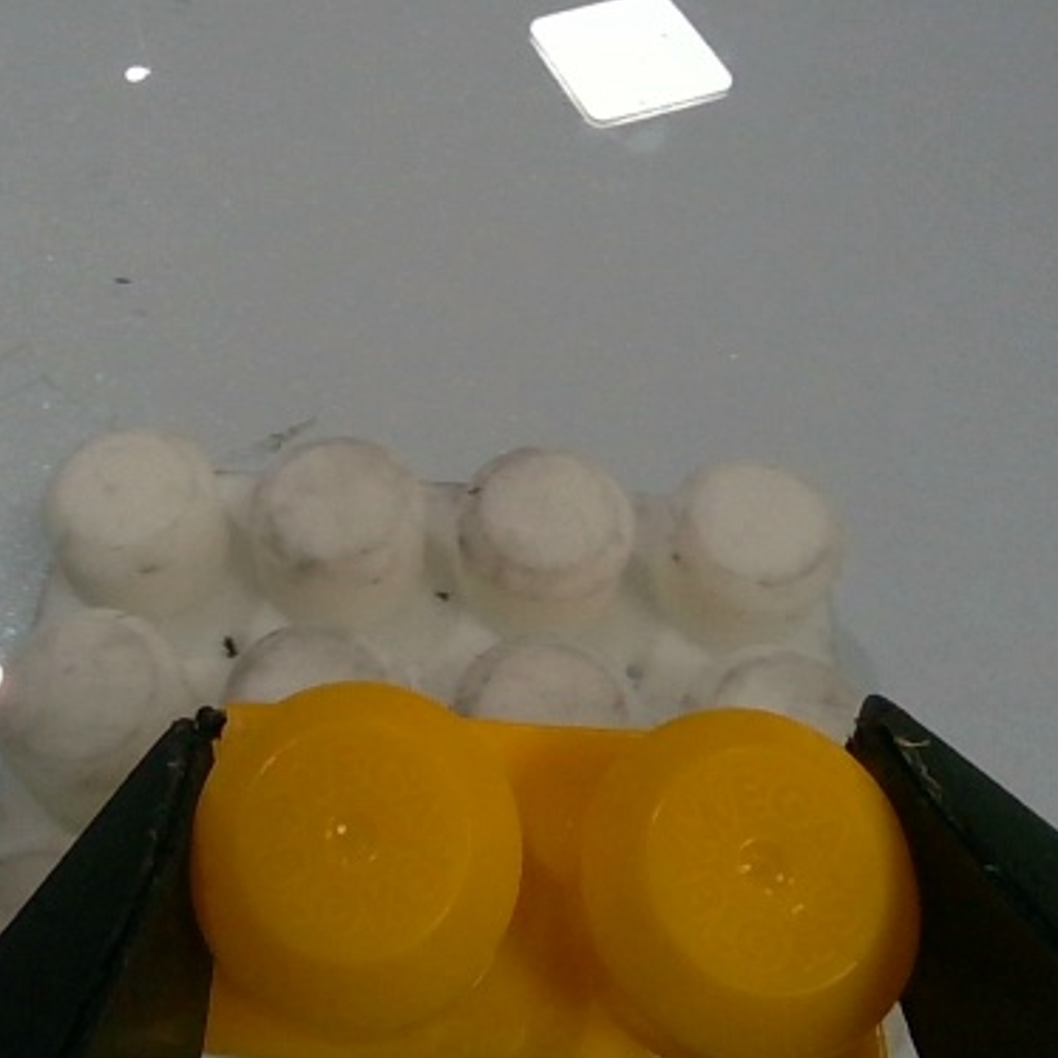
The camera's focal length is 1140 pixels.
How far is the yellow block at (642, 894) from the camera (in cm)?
8.5
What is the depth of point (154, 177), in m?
0.251
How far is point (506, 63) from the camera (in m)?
0.276
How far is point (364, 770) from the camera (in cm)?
8.8
